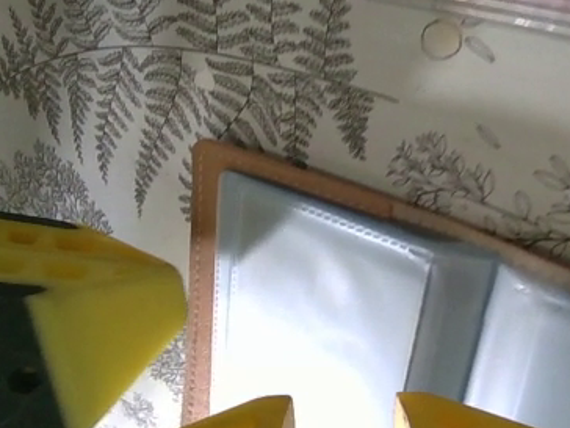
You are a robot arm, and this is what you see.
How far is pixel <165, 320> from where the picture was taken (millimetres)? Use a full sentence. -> In camera coordinates, pixel <165, 320> has a depth of 153 millimeters.
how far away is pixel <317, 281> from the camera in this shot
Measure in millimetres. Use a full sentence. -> In camera coordinates, pixel <317, 281> has a depth of 143 millimeters.
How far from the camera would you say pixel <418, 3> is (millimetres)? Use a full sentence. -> The distance between the lens and pixel <418, 3> is 119 millimeters.
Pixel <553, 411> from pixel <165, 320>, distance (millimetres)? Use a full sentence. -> Between pixel <553, 411> and pixel <165, 320>, the distance is 90 millimeters.
